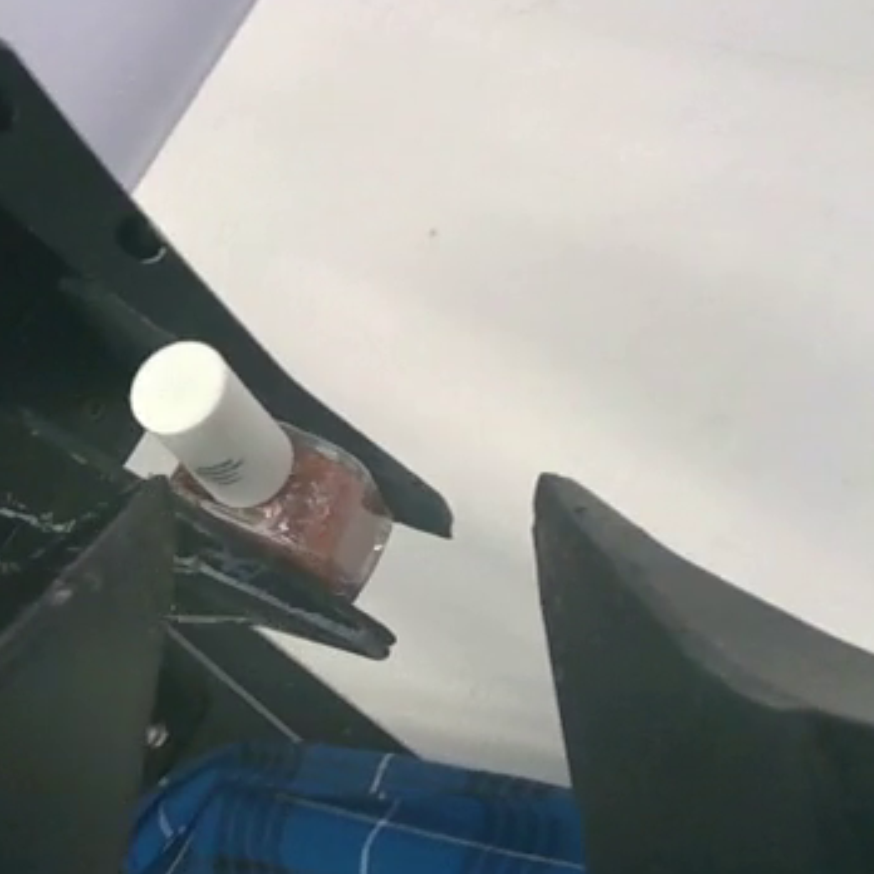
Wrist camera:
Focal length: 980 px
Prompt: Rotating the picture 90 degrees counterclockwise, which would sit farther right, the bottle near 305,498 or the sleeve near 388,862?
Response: the sleeve

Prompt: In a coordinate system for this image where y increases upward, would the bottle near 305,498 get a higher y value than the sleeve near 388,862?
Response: yes

